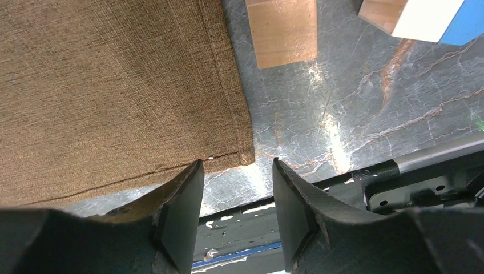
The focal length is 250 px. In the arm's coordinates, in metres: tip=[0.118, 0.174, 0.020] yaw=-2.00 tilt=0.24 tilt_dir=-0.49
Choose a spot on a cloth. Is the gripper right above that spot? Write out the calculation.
Cloth: at (123, 104)
Where the gripper would land: (238, 150)
Offset right in the image ≈ -0.065 m
Offset up in the image ≈ 0.035 m
Image right, in the arm's axes = (cos(yaw), sin(yaw)) = (cos(-2.00), sin(-2.00)) = (-0.416, -0.909)
Image up, in the arm's axes = (-sin(yaw), cos(yaw)) = (0.909, -0.416)
Move = offset right × image right + offset up × image up = -0.065 × (-0.416, -0.909) + 0.035 × (0.909, -0.416) = (0.059, 0.045) m
Target = tip + move = (0.118, 0.174) + (0.059, 0.045) = (0.177, 0.219) m
Distance to move = √(0.059² + 0.045²) = 0.074 m
Lined up (within 0.02 m)? 0.074 ≥ 0.02, so no
